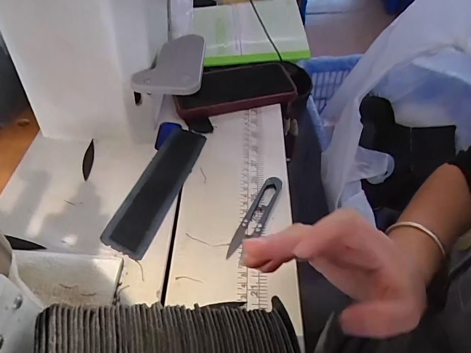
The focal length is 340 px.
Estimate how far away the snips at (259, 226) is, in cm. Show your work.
Edge pixels: (274, 176), (227, 259)
Actual span ≈ 9.5 cm
Apparent span = √((274 - 227)² + (259 - 176)²) = 95 px
Depth = focal length × actual span / apparent span = 340 × 9.5 / 95 = 34.0 cm
